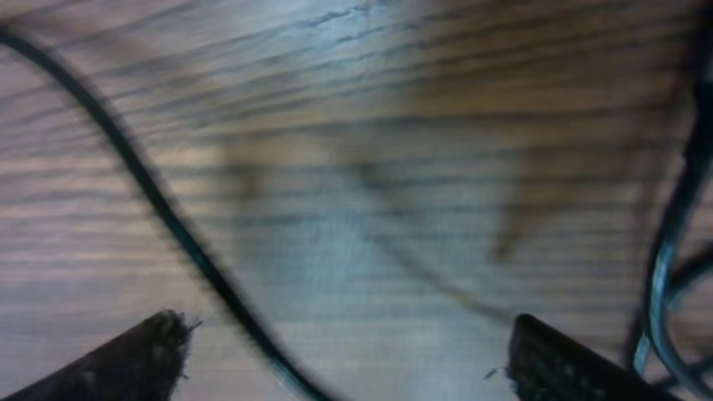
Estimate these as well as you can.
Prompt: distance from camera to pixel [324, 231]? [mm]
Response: About 115 mm

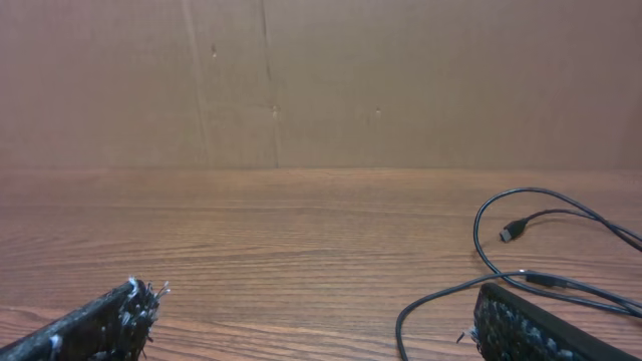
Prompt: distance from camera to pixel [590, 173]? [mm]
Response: About 562 mm

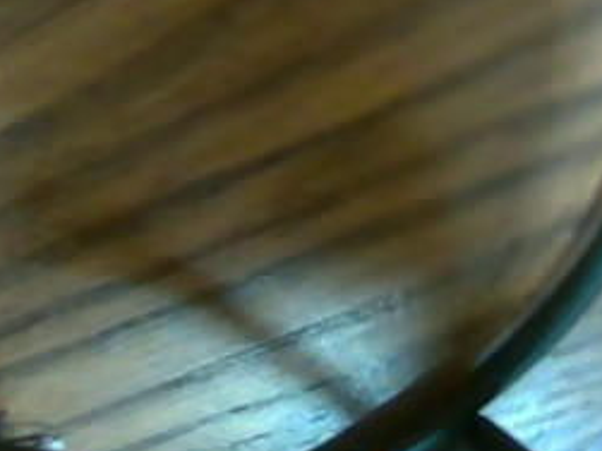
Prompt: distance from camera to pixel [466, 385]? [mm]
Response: About 98 mm

